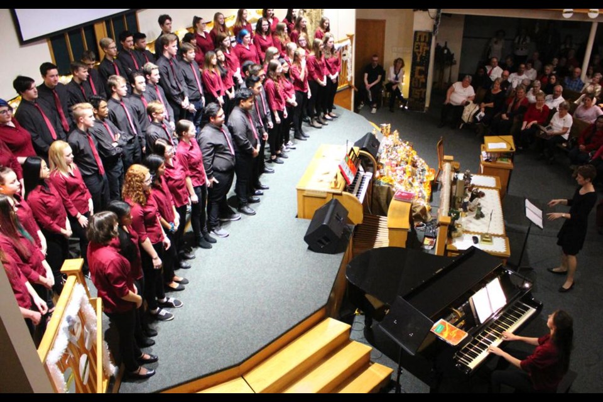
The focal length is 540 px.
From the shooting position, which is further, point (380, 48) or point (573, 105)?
point (380, 48)

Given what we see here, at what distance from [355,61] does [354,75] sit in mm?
326

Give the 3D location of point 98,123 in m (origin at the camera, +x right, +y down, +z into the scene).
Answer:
(-1.90, -0.73, 5.10)

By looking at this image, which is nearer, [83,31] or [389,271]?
[389,271]

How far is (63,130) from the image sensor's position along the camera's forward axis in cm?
523

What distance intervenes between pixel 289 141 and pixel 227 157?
251cm

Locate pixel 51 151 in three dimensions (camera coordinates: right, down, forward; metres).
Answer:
(-2.01, -0.40, 4.38)

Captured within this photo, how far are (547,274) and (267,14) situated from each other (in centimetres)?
547

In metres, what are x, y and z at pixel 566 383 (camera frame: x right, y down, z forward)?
(2.12, 1.46, 4.36)

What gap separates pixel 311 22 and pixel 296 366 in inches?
305

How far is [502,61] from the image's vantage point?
12250 millimetres

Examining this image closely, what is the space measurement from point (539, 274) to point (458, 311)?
233 cm

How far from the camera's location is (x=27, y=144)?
476 cm

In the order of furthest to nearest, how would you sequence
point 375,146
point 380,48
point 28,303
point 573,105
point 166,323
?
1. point 380,48
2. point 573,105
3. point 375,146
4. point 166,323
5. point 28,303

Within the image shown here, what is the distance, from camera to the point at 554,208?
25.7 feet

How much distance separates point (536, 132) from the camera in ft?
30.3

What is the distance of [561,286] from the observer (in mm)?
6113

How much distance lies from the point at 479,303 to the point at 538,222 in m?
1.62

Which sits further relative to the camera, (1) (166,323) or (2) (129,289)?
(1) (166,323)

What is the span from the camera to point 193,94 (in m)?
6.82

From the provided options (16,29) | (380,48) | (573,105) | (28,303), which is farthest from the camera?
(380,48)

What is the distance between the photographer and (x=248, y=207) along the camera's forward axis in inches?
247

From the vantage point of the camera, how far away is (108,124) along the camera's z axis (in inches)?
204
